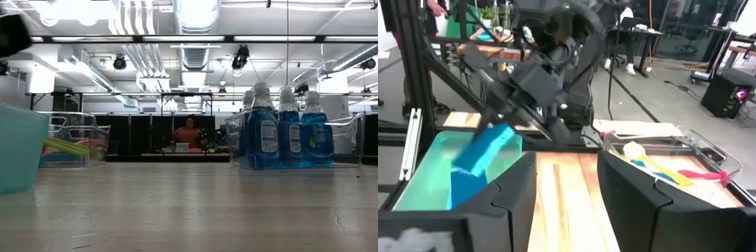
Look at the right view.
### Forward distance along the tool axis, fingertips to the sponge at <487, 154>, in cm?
About 15.9 centimeters, forward only.

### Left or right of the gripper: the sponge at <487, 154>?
left

